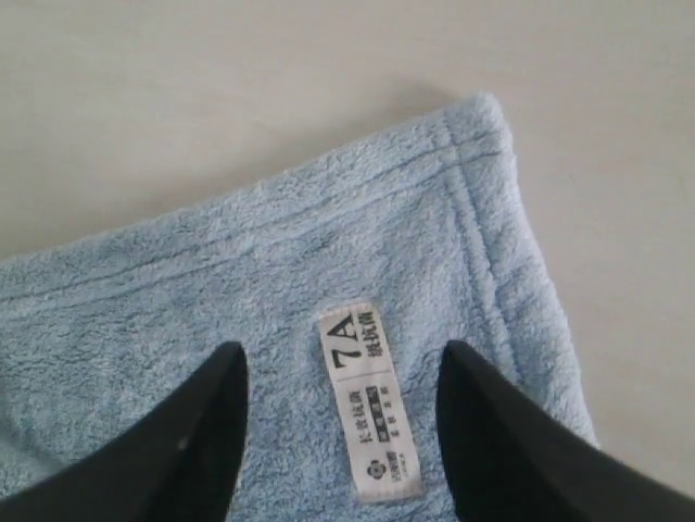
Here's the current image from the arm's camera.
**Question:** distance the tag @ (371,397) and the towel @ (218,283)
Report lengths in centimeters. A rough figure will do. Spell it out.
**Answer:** Six centimetres

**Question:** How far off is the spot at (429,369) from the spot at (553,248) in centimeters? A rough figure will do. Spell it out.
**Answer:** Five centimetres

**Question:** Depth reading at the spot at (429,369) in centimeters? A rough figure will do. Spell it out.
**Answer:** Sixteen centimetres

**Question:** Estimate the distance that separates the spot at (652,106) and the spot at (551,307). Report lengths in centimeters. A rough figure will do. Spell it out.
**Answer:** Six centimetres

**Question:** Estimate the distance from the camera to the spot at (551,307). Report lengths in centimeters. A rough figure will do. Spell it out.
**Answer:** Fifteen centimetres

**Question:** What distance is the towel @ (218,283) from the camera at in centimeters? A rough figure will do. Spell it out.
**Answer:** Eighteen centimetres

